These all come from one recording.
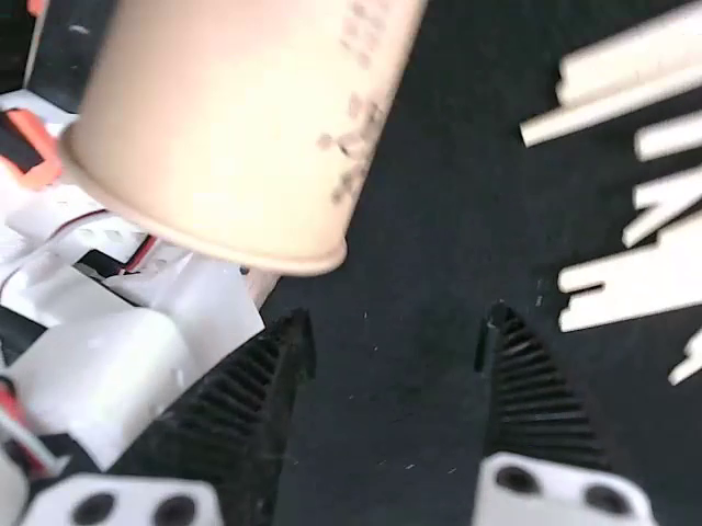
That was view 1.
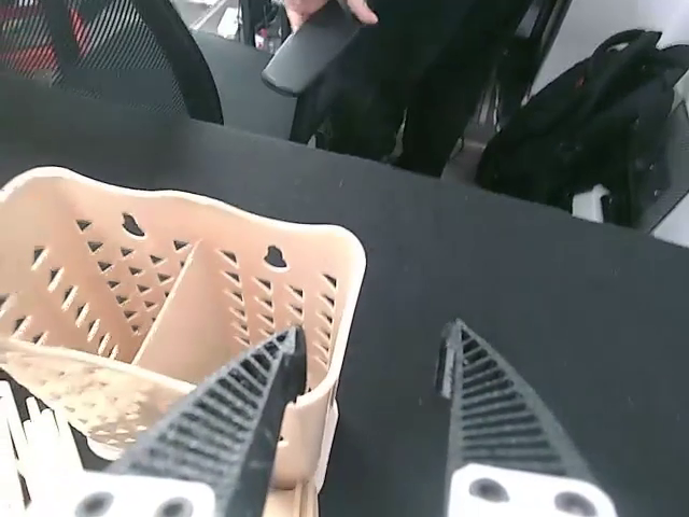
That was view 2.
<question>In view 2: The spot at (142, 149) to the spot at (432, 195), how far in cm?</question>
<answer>About 25 cm.</answer>
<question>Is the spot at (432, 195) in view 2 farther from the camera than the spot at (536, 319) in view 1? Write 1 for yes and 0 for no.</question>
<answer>1</answer>
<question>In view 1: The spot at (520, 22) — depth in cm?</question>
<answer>About 14 cm.</answer>
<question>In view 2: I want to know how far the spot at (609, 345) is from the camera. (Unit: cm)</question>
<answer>About 33 cm.</answer>
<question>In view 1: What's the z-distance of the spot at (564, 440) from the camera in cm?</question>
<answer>About 9 cm.</answer>
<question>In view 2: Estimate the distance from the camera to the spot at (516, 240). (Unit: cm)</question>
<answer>About 37 cm.</answer>
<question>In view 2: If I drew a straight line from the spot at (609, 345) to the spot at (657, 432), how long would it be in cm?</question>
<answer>About 6 cm.</answer>
